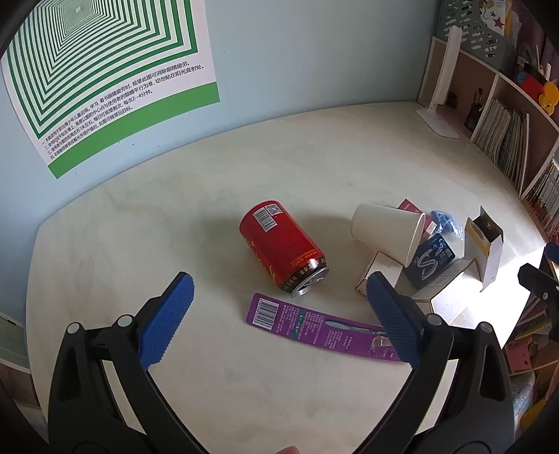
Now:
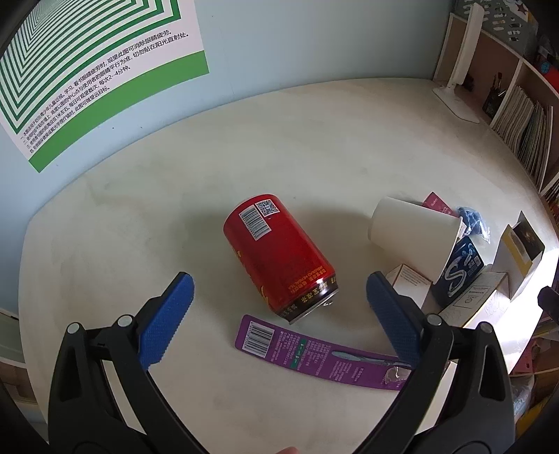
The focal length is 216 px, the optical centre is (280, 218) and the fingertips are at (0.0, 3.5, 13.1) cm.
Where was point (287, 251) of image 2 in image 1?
[288, 238]
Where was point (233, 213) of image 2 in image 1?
[248, 214]
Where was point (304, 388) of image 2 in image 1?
[304, 356]
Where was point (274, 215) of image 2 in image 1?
[278, 215]
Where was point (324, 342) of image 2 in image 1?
[318, 313]
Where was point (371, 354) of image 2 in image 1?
[358, 324]
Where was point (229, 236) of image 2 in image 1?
[243, 232]
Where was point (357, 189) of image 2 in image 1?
[342, 199]
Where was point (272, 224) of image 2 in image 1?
[277, 220]
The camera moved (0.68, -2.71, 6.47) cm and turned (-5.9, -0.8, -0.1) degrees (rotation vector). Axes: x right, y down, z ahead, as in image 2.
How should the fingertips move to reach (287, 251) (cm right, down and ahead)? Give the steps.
In image 1: (288, 238)
Lens distortion: small
Without the rotation = (288, 238) rotated by (5.9, 0.8, 0.1) degrees = (291, 216)
Disparity in y = 216 - 251 = -35 px
Pixels from centre = 216 - 218 = -2 px
Depth = (focal length × move down - pixels from centre × move ahead) / disparity = (216 × (-2.71) - (-2) × 6.47) / (-35) = (-585.36 - (-12.94)) / (-35) = -572.42 / (-35) = 16.4 cm
Right of the camera = (x - centre x) × depth / focal length = (287 - 280) × 16.4 / 216 = 0.5 cm
Down from the camera = (y - centre y) × depth / focal length = (251 - 218) × 16.4 / 216 = 2.5 cm
From the fingertips = (right, down, depth) - fingertips = (0.5, 2.5, 16.4) - (0.0, 3.5, 13.1) = (0.5, -1.0, 3.3) cm
Is that point where the fingertips would close? no
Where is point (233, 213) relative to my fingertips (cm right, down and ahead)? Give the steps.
In image 1: (248, 214)
Lens distortion: too large to triangulate
Depth ≈ 18.4 cm
Right of the camera = (x - centre x) × depth / focal length = (233 - 280) × 18.4 / 216 = -4.0 cm
Down from the camera = (y - centre y) × depth / focal length = (213 - 218) × 18.4 / 216 = -0.4 cm
From the fingertips = (right, down, depth) - fingertips = (-4.0, -0.4, 18.4) - (0.0, 3.5, 13.1) = (-4.0, -3.9, 5.3) cm
Is that point where the fingertips would close? no
